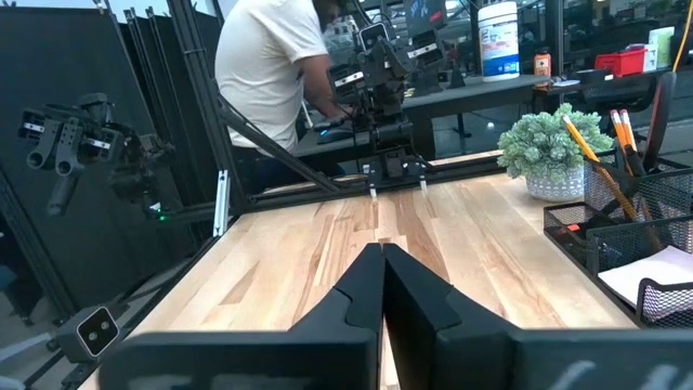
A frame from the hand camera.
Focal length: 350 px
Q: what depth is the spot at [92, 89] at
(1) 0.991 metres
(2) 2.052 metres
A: (2)
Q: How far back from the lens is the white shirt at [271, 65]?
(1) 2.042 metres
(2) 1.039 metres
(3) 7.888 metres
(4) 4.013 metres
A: (2)
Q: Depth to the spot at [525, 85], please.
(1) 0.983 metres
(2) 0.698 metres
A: (1)
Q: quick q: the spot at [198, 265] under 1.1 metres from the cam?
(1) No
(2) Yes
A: (2)
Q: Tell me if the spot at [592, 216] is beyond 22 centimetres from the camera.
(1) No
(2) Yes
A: (2)
